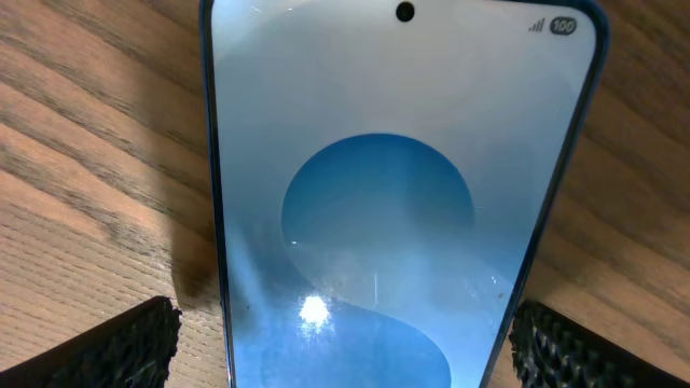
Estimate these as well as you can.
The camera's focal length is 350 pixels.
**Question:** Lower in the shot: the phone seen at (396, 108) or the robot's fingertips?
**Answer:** the robot's fingertips

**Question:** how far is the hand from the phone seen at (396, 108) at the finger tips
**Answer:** 5.8 cm

